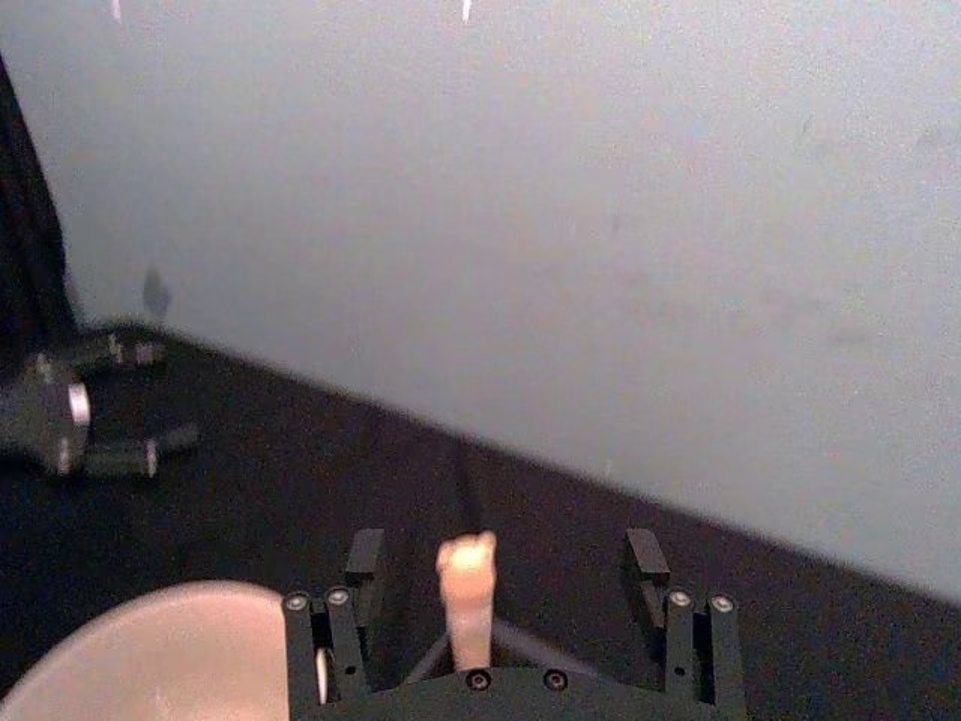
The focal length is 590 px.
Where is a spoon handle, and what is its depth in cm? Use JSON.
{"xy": [466, 595], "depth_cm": 19.5}
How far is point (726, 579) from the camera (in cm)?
40.5
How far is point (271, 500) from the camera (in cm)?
47.7
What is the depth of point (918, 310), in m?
0.350
